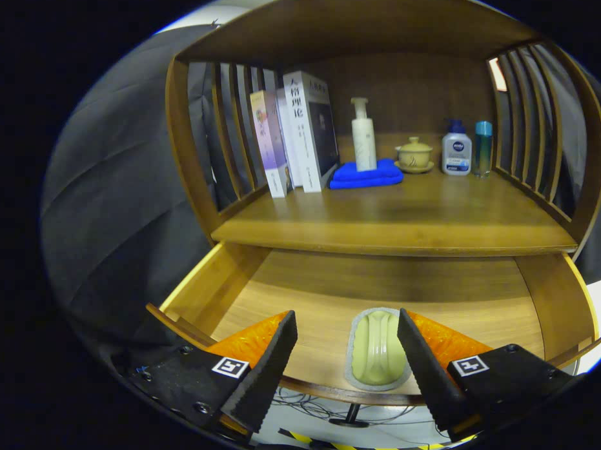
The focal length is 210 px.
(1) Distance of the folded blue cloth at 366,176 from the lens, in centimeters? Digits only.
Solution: 35.0
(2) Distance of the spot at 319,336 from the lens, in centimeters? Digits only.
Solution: 24.0
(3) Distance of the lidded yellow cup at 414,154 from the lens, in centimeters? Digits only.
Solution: 34.2
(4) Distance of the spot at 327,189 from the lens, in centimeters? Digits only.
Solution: 37.9
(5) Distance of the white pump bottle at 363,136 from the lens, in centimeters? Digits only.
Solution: 35.9
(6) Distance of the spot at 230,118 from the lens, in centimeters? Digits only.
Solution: 34.6
